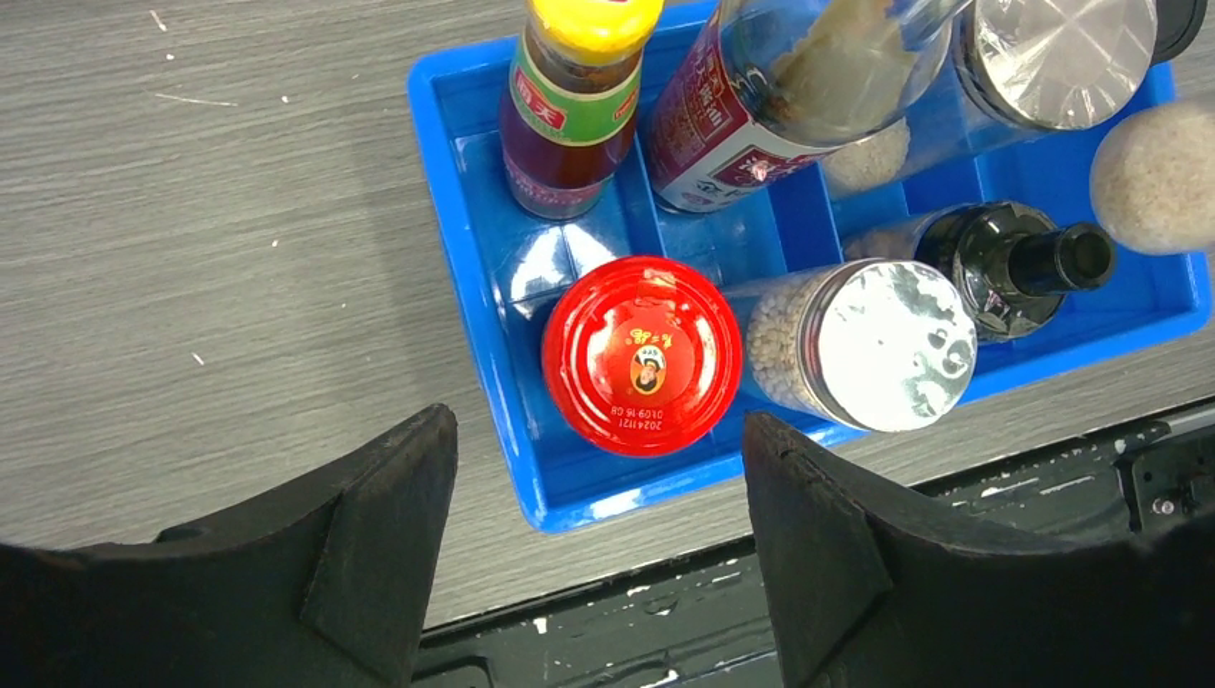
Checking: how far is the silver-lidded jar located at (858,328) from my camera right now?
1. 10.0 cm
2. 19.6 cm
2. 19.6 cm
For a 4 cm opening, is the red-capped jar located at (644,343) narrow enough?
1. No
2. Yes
1. No
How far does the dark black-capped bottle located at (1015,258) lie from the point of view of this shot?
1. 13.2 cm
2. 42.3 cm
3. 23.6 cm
3. 23.6 cm
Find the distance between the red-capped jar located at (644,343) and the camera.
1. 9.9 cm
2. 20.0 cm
2. 20.0 cm
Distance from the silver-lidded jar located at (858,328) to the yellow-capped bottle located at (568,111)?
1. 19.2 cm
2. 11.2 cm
2. 11.2 cm
